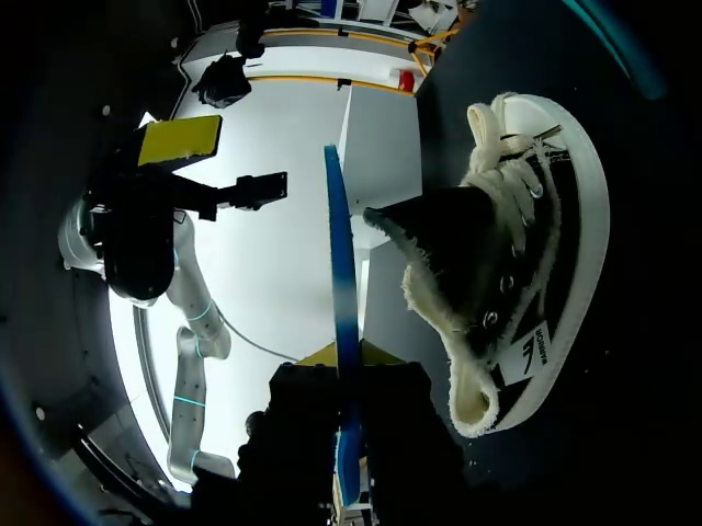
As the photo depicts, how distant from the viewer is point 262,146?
4.941 feet

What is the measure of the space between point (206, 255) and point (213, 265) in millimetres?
96

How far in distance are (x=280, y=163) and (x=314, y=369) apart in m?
1.703

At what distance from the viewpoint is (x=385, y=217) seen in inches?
3.86

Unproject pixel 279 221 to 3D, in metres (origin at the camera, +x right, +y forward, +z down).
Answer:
(-0.509, 1.555, -0.265)

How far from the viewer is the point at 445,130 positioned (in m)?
0.291

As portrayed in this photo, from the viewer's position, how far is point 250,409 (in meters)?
1.558

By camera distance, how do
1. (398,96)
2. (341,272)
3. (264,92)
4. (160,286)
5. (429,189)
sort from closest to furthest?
(341,272) < (160,286) < (429,189) < (398,96) < (264,92)

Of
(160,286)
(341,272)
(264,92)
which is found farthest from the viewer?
(264,92)

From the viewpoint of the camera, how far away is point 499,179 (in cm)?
9.5

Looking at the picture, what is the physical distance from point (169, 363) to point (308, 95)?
8.606 feet

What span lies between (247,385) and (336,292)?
1981mm

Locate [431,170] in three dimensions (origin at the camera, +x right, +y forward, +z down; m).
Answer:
(0.130, 0.342, -0.145)

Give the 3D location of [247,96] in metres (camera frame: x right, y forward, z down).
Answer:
(-0.892, 1.468, -1.391)

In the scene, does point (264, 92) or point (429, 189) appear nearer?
point (429, 189)

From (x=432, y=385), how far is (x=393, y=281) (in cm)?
26.0

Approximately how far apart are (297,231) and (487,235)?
1551mm

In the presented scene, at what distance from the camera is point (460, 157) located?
0.258m

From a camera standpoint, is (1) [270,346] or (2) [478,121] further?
(1) [270,346]

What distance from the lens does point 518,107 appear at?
94mm

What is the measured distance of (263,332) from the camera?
1.570 metres

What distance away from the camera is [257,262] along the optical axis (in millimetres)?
1554

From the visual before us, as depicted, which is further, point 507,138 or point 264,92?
point 264,92
